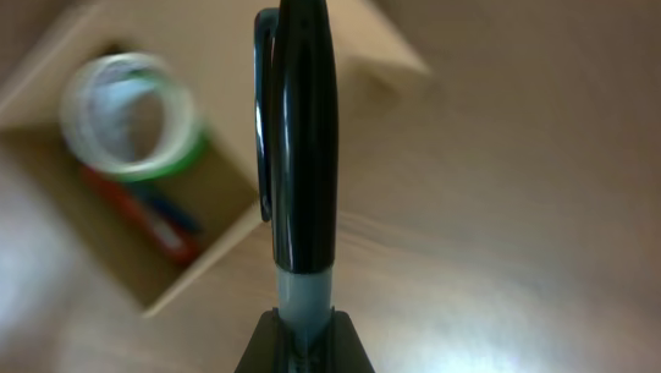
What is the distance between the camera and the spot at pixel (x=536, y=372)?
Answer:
0.383 m
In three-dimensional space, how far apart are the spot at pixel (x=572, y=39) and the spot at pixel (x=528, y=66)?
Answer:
0.042 m
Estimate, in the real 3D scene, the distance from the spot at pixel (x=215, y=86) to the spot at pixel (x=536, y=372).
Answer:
0.387 m
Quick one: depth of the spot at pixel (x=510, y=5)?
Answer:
0.352 m
